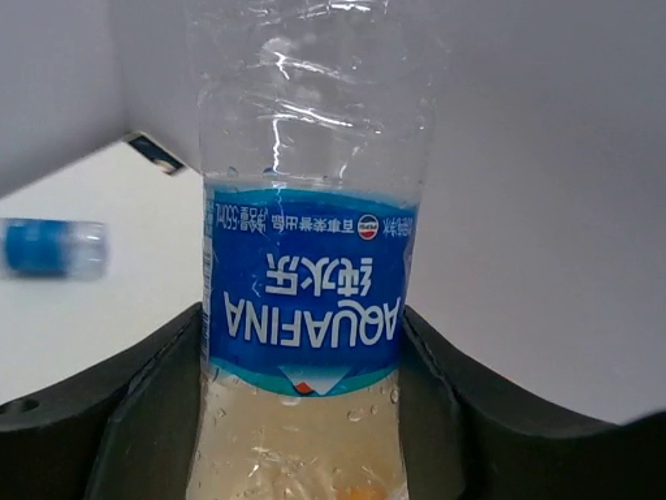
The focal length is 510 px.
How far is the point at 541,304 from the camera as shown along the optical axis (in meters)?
0.521

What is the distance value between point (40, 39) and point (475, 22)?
0.559 meters

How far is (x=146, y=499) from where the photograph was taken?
9.1 cm

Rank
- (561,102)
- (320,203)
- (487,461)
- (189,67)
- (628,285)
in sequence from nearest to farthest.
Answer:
(487,461) < (320,203) < (561,102) < (628,285) < (189,67)

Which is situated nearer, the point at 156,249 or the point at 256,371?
the point at 256,371

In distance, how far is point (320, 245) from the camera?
10.8 cm

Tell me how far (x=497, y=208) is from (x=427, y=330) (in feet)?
1.326

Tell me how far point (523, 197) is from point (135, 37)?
22.48 inches

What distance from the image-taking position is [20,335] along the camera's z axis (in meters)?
0.571

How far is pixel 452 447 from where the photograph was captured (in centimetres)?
7.9

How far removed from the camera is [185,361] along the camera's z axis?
4.57 inches

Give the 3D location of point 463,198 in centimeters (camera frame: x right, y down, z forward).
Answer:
(13.1, -5.1, 51.4)

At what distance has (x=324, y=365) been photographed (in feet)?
0.369

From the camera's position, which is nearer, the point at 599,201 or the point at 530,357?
the point at 599,201

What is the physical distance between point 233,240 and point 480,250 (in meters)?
0.458

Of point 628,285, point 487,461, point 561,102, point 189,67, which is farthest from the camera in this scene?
point 189,67

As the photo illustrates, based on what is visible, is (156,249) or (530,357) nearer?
(530,357)

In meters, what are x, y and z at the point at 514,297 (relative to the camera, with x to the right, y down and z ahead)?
(0.191, 0.050, 0.539)

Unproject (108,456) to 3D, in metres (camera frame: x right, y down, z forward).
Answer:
(-0.034, 0.031, 0.075)

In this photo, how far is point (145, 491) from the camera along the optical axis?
3.56 inches

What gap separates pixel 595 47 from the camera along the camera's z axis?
37.5 centimetres

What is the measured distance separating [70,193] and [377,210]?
2.376ft

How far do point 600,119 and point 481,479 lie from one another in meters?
0.404
